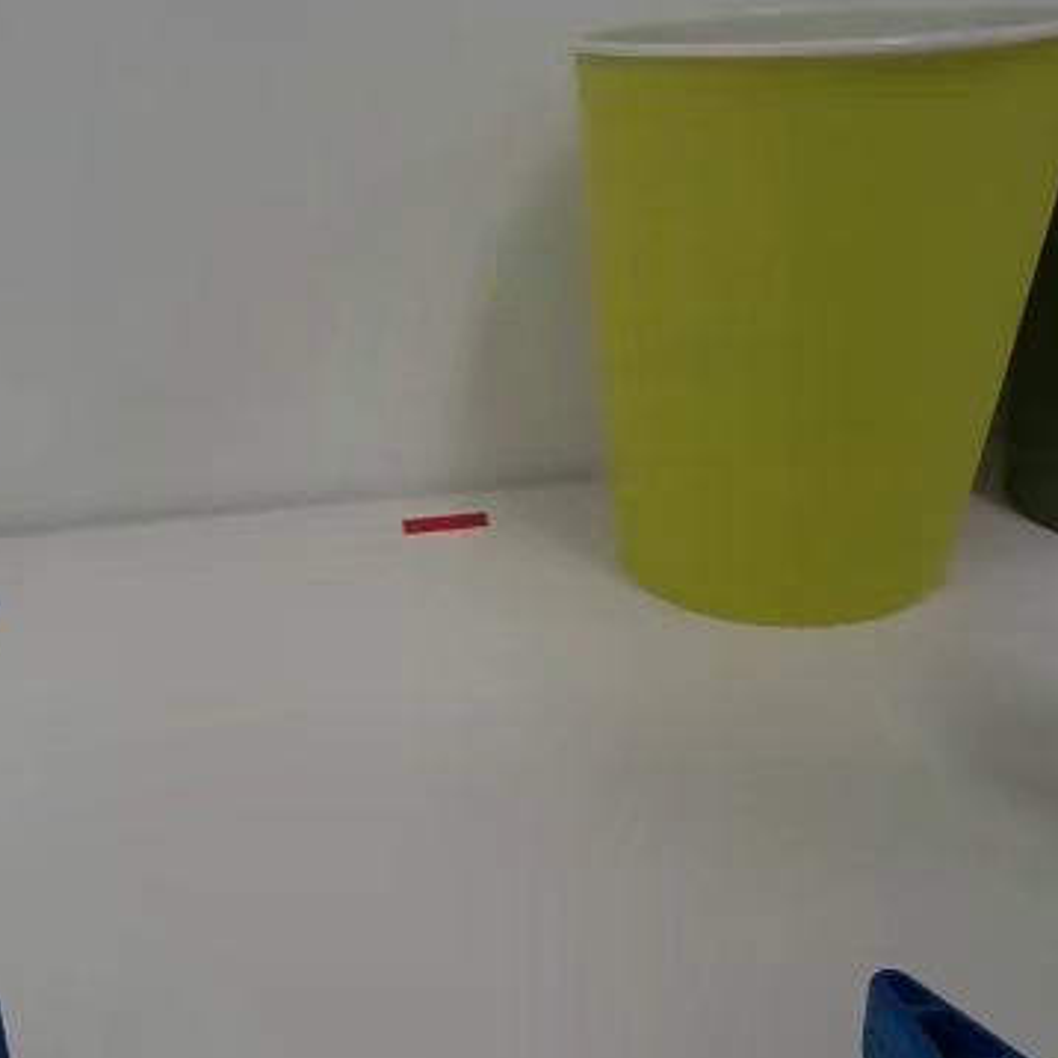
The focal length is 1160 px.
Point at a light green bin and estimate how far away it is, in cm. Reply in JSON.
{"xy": [808, 314], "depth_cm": 42.7}
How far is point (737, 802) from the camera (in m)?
0.41
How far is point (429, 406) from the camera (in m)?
0.64
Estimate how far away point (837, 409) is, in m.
0.45
